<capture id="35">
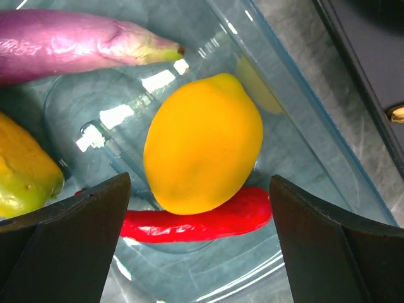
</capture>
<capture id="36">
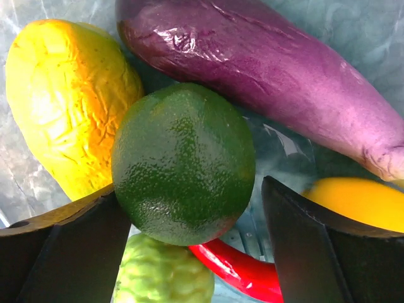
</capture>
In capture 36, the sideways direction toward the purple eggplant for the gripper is right.
